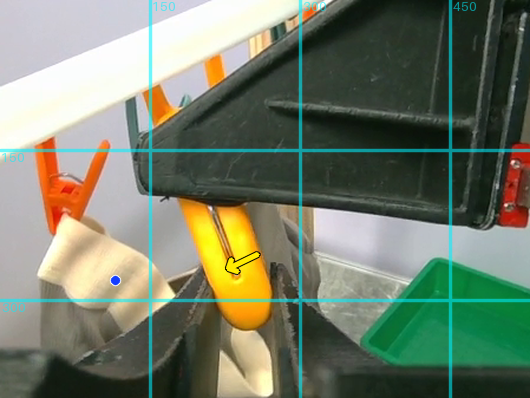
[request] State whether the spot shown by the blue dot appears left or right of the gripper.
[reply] left
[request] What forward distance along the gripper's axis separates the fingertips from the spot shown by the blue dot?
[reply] 4.0 cm
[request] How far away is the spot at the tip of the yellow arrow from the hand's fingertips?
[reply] 3.1 cm
